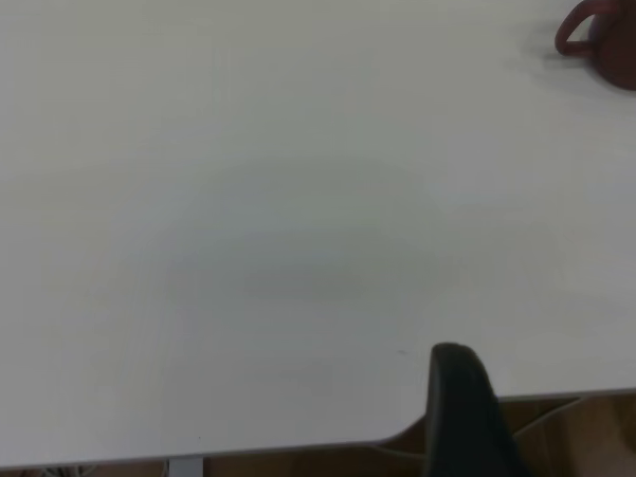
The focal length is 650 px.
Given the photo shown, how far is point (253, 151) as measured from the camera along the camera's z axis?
0.514 m

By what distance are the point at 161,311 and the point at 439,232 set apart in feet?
0.689

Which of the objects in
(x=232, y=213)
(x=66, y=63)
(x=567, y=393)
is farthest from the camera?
(x=66, y=63)

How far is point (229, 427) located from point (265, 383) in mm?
36

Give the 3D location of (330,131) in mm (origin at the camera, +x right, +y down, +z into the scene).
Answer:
(10, -86, 522)

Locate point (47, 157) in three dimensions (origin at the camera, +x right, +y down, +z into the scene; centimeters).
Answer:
(-21.1, -6.4, 51.1)

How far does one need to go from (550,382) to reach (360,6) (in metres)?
0.355

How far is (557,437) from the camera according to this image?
1.030 metres

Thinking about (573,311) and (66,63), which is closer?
(573,311)

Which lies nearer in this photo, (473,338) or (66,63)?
(473,338)

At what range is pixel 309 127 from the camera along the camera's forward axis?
0.524 m

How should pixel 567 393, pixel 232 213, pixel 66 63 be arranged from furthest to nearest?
pixel 66 63 > pixel 232 213 > pixel 567 393

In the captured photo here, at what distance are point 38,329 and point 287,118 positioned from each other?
244mm

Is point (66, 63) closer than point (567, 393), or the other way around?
point (567, 393)

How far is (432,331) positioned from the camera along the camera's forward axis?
0.450m

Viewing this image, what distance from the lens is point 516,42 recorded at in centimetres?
56.1

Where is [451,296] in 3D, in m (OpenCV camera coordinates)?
(0.095, 0.041, 0.461)

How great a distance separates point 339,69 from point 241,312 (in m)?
0.228

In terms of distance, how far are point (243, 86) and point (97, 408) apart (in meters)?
0.277

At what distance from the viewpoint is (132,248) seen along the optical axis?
477 millimetres

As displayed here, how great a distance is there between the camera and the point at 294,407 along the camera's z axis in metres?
0.427

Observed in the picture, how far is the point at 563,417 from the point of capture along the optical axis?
104.0 cm

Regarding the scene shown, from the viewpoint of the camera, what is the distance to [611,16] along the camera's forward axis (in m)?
0.528
